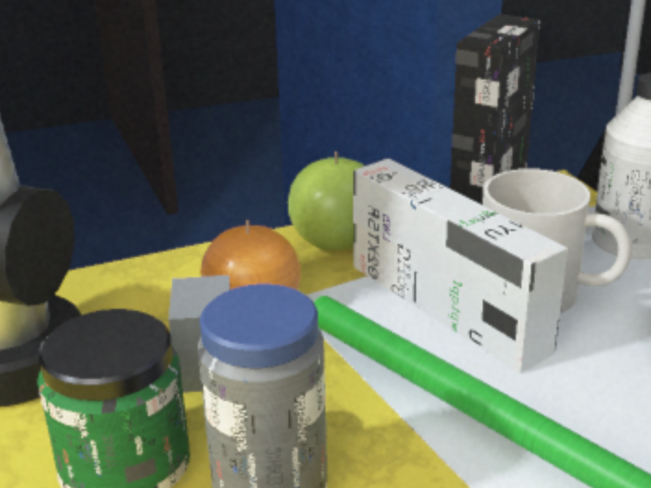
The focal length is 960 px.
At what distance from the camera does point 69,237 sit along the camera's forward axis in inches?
26.47

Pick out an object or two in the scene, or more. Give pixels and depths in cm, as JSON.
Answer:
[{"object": "box", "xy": [459, 263], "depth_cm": 69.6}, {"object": "hammer", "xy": [557, 448], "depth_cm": 58.0}]

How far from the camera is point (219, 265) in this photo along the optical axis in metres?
0.71

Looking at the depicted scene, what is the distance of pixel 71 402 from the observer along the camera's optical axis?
21.25 inches

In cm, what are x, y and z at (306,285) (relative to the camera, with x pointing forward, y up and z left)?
(79.3, -3.4, 1.6)

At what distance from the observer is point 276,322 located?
1.680 ft

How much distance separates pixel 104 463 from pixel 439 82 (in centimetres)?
119.0

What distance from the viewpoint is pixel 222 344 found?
1.636ft

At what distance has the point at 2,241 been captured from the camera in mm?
607

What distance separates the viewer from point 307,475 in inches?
21.45

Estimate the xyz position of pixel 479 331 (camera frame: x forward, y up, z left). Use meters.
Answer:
(0.702, -0.064, -0.113)

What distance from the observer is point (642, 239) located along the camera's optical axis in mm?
806
